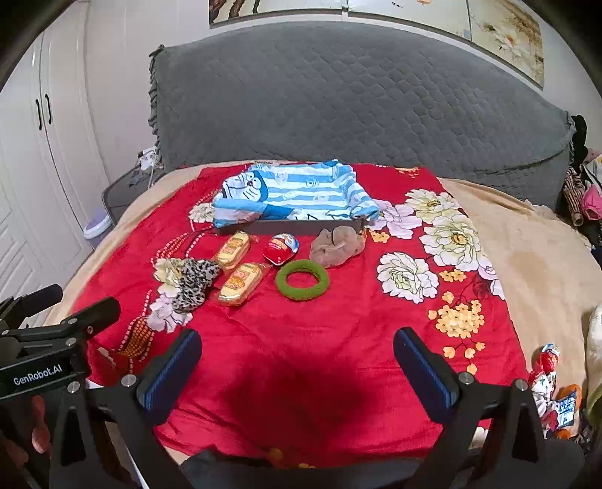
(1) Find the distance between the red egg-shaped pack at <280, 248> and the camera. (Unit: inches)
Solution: 15.3 inches.
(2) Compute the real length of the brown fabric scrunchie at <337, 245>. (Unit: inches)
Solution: 3.7 inches.
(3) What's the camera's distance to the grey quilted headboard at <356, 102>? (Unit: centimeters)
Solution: 65.4 centimeters.
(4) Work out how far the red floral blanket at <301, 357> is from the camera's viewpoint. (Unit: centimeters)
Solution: 27.2 centimeters.
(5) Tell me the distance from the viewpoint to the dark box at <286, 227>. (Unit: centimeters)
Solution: 45.2 centimeters.
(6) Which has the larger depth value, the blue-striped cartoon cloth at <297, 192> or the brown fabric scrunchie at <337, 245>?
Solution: The blue-striped cartoon cloth.
